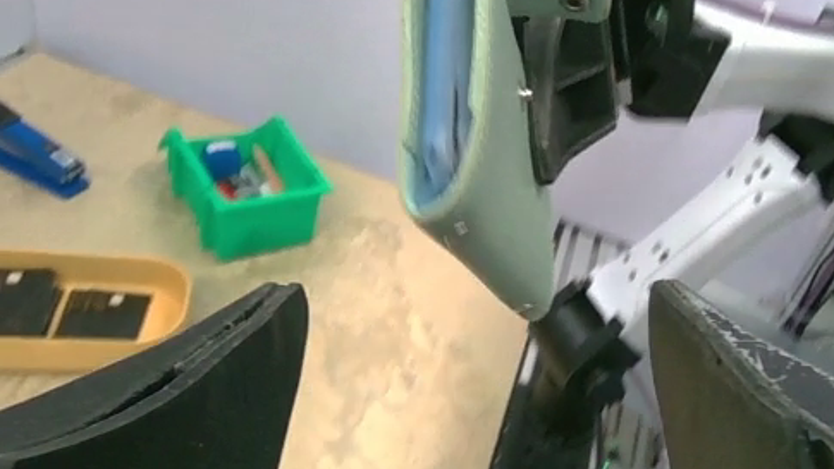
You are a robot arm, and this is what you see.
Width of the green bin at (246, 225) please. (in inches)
5.6

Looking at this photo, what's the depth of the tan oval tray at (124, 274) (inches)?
26.0

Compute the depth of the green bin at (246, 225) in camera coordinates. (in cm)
71.8

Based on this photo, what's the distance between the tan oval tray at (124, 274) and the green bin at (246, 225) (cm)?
11.4

